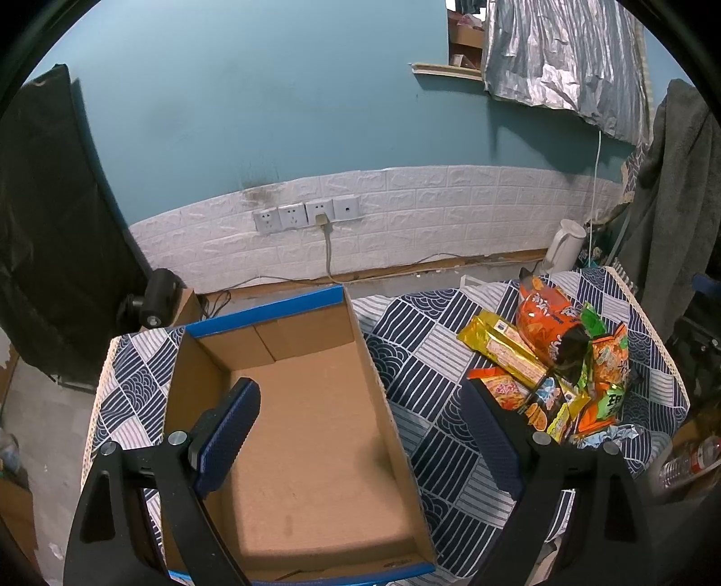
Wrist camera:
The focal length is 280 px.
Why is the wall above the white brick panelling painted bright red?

That part of the wall isn't red; it's light blue.

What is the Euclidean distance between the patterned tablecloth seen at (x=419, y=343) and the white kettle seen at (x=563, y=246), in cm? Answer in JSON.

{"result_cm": 85.2}

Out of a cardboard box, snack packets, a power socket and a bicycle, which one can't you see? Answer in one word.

Bicycle

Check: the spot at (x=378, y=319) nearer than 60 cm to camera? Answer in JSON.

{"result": true}

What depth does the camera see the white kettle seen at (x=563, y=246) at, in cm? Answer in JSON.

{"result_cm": 81.6}

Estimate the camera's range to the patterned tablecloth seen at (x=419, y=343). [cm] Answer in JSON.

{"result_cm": 38.5}

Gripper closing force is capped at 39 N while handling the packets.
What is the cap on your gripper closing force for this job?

39 N

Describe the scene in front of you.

I see a table with a navy and white patterned cloth, holding an open, empty cardboard box on the left and a pile of colourful snack packets on the right. Behind it is a blue wall with white brick-style panelling and a row of power sockets. Two dark gripper arms reach in from the bottom of the view.

